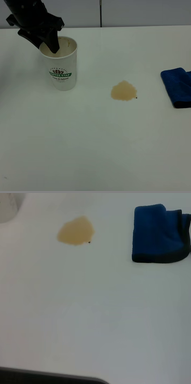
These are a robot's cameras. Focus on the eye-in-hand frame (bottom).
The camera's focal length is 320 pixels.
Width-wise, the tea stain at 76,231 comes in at 69 millimetres.
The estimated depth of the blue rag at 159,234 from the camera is 590 millimetres.
